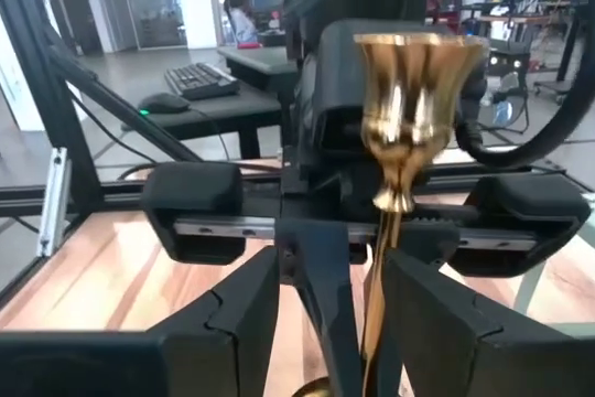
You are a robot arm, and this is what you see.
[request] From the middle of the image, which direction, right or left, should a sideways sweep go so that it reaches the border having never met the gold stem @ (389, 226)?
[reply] Left
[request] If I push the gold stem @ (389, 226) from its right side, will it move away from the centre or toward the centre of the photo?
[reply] Toward the centre
